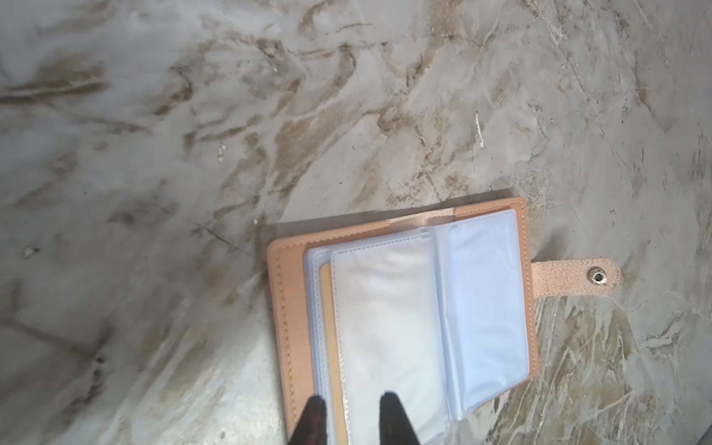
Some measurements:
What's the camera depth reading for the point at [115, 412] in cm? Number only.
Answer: 11.9
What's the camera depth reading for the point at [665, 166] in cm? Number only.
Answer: 33.9
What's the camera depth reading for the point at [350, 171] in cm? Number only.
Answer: 16.5
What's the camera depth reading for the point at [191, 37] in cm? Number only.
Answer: 13.0
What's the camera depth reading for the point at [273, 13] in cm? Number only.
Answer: 14.6
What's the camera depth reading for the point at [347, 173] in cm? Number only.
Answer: 16.4
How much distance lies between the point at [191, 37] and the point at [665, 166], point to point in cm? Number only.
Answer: 40.9
